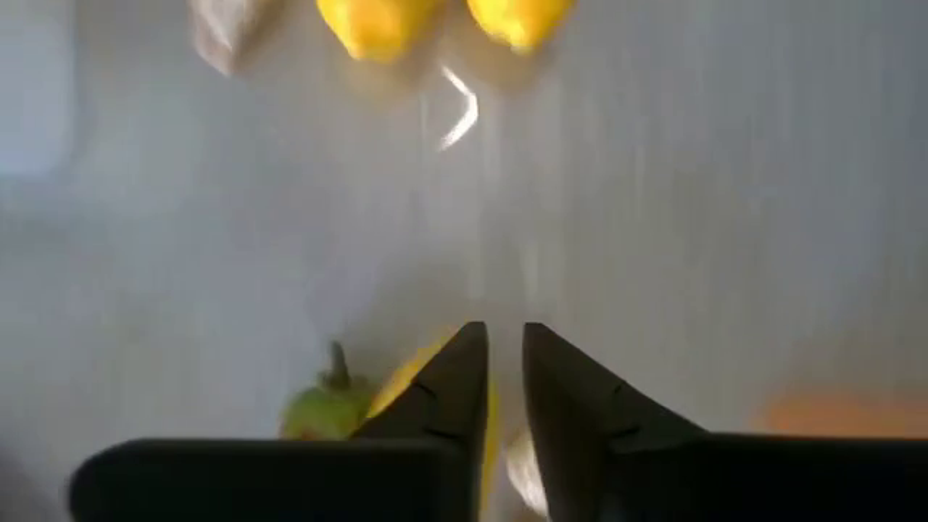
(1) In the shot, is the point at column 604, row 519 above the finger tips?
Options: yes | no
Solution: no
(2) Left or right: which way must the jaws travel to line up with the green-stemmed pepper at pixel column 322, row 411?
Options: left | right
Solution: left
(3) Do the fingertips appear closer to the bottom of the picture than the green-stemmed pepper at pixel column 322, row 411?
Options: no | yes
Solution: no
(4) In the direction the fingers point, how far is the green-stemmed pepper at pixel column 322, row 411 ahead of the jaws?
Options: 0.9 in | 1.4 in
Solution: 1.4 in
